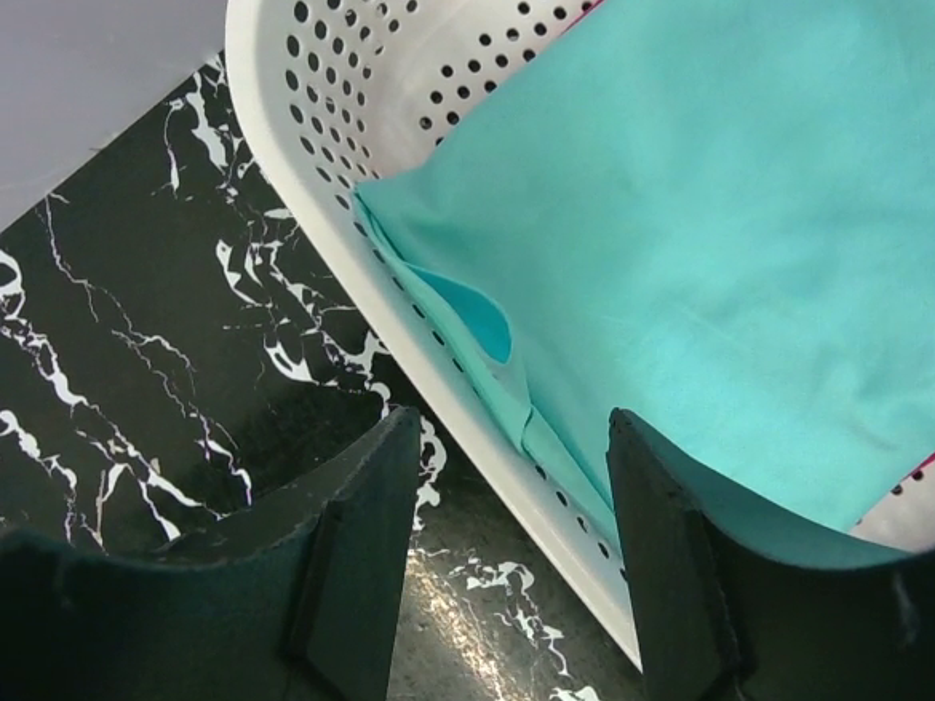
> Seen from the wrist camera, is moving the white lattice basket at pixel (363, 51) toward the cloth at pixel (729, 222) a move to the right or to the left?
right
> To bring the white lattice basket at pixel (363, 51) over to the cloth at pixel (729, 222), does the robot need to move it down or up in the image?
down
